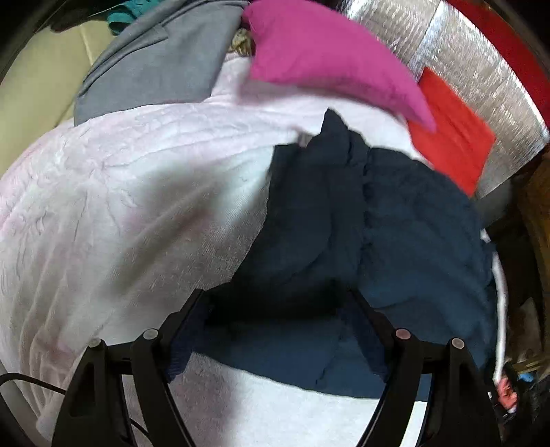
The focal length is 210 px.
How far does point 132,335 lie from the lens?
125 millimetres

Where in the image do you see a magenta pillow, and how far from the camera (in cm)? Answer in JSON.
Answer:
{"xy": [327, 58], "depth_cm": 22.8}

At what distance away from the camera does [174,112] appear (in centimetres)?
25.2

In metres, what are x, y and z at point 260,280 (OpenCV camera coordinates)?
(-0.010, 0.028, 0.134)

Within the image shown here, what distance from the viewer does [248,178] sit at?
21.8cm

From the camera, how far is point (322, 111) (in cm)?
35.3

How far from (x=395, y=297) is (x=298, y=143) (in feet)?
0.752

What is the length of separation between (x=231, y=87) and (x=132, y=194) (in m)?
0.263

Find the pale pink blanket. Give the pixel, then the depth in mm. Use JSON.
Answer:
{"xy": [138, 189], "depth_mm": 181}

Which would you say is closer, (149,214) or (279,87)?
(149,214)

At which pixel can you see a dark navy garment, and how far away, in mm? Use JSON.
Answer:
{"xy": [395, 224], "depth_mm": 186}

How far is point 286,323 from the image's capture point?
123mm

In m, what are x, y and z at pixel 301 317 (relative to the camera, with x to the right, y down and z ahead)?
(0.016, 0.051, 0.126)

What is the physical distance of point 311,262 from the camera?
0.143 meters

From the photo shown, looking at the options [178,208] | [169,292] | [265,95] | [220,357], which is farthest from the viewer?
[265,95]

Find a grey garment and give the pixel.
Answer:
[162, 65]

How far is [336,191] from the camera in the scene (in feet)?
0.587

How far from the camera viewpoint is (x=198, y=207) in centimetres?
18.9

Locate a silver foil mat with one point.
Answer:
[464,52]

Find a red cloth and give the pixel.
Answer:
[450, 138]

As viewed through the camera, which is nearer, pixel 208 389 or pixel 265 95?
pixel 208 389

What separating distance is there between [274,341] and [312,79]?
32.3 cm

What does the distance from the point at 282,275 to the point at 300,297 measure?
0.018m
